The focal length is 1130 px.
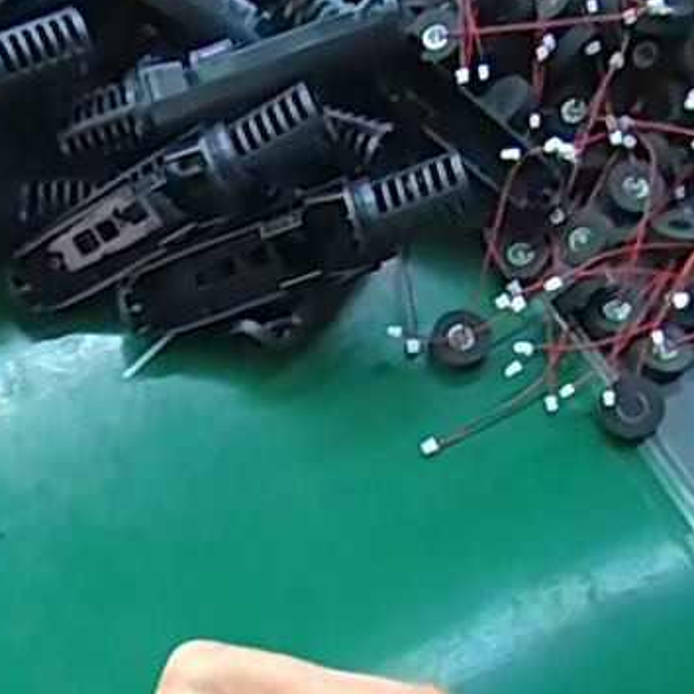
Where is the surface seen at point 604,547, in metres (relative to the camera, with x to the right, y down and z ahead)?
(0.084, 0.066, 0.379)

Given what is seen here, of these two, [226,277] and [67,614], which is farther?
[226,277]

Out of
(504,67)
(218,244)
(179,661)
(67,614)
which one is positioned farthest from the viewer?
(504,67)

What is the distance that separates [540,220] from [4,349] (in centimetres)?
19.9

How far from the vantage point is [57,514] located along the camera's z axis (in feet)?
1.19

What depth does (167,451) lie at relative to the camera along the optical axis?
38.0 cm

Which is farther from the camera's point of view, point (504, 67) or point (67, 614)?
point (504, 67)

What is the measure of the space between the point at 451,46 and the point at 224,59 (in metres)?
0.11

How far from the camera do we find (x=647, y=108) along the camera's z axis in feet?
1.49

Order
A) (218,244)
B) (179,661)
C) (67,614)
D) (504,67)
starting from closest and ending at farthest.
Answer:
(179,661), (67,614), (218,244), (504,67)

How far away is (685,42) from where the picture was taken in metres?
0.43

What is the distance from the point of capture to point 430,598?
1.219ft

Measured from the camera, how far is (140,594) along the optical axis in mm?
353

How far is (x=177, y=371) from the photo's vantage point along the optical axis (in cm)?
39.3

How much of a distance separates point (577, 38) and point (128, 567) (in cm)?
24.9

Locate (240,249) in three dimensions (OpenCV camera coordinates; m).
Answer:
(-0.036, -0.033, 0.384)

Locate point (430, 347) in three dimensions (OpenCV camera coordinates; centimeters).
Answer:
(2.9, 0.0, 40.7)

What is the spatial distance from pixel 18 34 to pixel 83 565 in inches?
6.72

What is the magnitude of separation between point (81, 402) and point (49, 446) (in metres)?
0.02

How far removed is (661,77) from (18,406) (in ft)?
0.89

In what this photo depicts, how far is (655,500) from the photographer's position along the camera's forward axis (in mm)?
390

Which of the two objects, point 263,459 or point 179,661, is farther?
point 263,459

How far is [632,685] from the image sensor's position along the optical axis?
0.36 m
